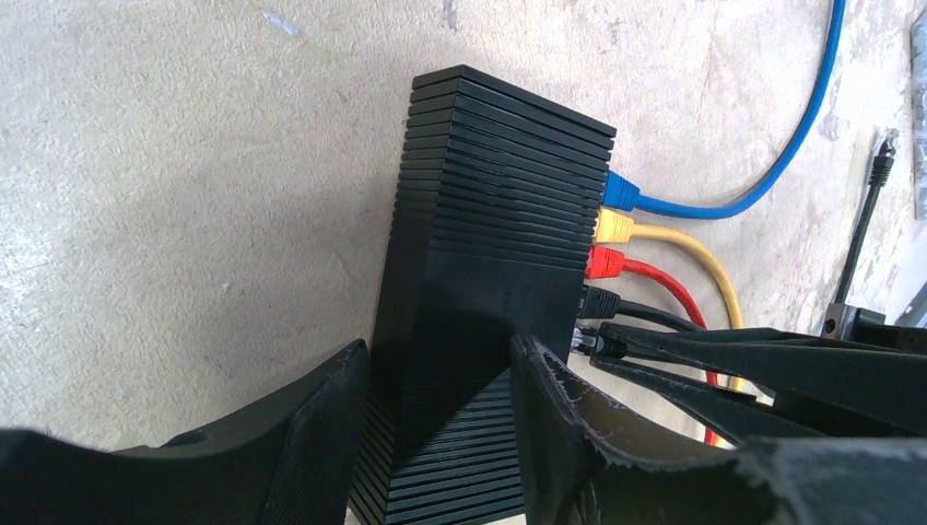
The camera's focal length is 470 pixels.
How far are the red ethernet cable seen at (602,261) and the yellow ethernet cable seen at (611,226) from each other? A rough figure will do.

14 millimeters

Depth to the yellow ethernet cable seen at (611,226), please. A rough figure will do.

182 millimeters

